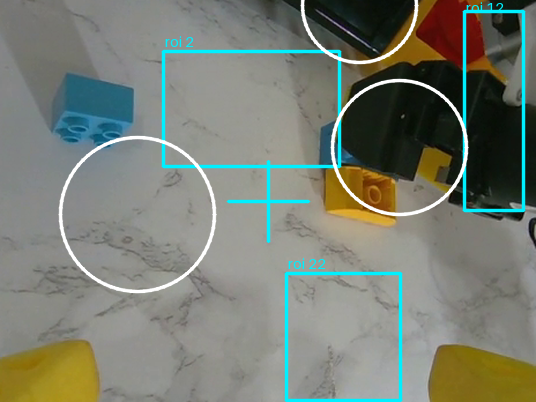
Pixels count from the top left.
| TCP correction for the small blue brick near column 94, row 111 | 7.9 cm to the left, 1.6 cm up |
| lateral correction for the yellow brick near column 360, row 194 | right |
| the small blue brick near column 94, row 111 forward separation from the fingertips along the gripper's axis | 13.6 cm |
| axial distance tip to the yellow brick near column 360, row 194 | 21.5 cm |
